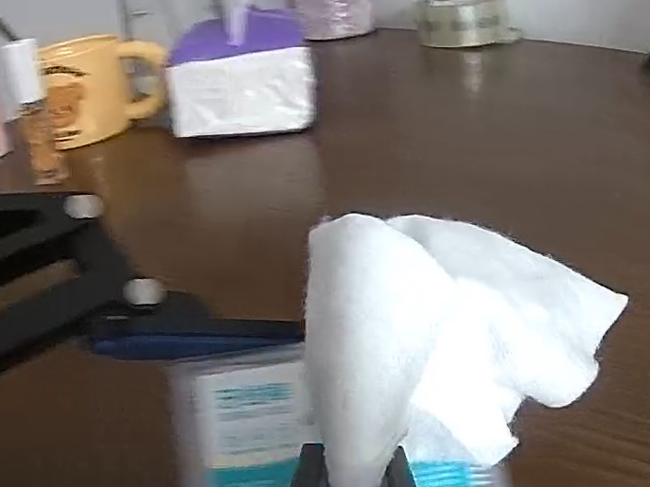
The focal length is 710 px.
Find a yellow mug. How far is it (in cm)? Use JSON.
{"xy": [89, 97], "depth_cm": 52.1}
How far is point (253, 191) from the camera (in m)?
0.419
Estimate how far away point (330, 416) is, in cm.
12.7
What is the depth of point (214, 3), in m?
0.621
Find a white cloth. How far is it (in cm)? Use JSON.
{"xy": [436, 323], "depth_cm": 14.0}
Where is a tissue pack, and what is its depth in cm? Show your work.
Position in the image: (253, 85)
Edge pixels: (166, 78), (312, 67)
Size in the image = sqrt((312 - 166)^2 + (78 - 67)^2) = 146 px
Physical size ≈ 10.2 cm
Distance from the camera = focal length * physical size / size in the image = 710 * 10.2 / 146 = 49.6 cm
